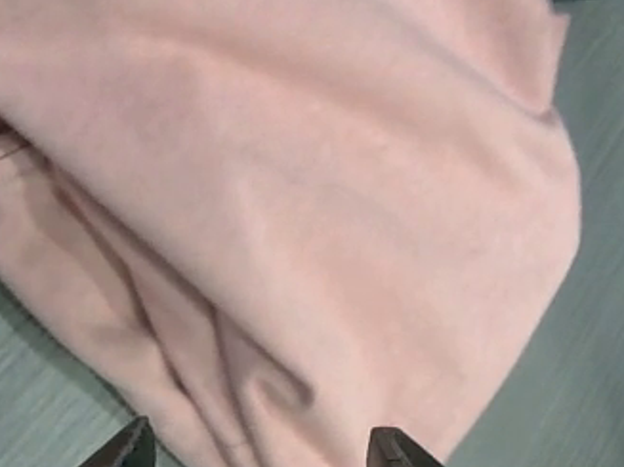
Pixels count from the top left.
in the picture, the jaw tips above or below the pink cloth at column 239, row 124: Below.
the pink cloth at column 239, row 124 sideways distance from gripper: 6 mm to the left.
